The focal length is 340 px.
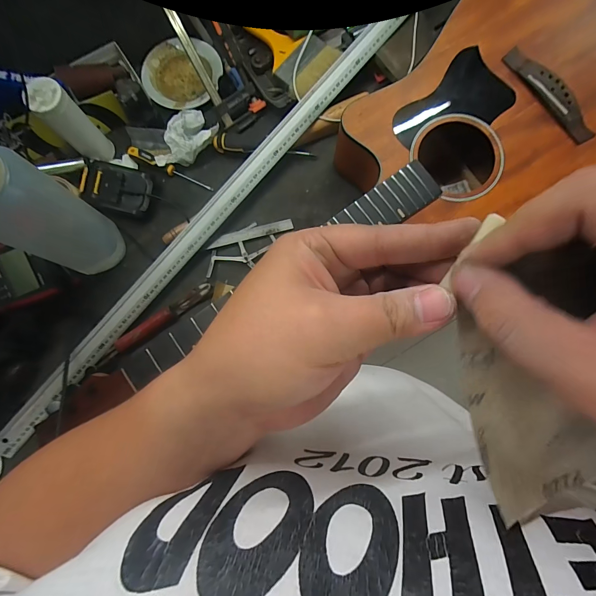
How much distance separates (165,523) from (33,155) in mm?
610

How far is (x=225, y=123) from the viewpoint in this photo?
0.549 metres

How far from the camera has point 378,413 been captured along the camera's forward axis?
245mm

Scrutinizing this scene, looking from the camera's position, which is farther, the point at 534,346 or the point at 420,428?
the point at 420,428

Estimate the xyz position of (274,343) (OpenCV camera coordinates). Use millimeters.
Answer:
(-9, 17, 129)

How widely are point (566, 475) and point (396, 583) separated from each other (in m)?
0.098

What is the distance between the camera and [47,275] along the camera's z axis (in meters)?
0.464

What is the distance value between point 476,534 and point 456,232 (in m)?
0.134

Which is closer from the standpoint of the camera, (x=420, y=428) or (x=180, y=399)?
(x=180, y=399)

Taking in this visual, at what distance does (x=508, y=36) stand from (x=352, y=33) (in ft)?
0.782

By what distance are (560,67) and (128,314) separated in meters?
0.703

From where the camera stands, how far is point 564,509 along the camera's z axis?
169 mm

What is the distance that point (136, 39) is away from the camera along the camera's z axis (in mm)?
544

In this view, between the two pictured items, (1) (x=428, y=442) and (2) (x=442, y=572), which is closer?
(2) (x=442, y=572)

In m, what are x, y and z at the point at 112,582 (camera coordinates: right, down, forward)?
(-0.070, 0.108, 0.127)

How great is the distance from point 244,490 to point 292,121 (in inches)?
20.24

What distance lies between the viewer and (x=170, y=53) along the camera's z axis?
578 mm

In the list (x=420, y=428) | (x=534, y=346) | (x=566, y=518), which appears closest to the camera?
(x=534, y=346)

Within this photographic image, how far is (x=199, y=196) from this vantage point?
552mm

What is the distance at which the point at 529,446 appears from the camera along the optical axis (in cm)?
15.4

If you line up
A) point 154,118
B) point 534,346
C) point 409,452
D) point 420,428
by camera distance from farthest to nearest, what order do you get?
point 154,118 → point 420,428 → point 409,452 → point 534,346

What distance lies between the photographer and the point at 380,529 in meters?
0.154

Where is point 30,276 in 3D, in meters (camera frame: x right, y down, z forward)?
(-0.358, -0.029, 0.448)
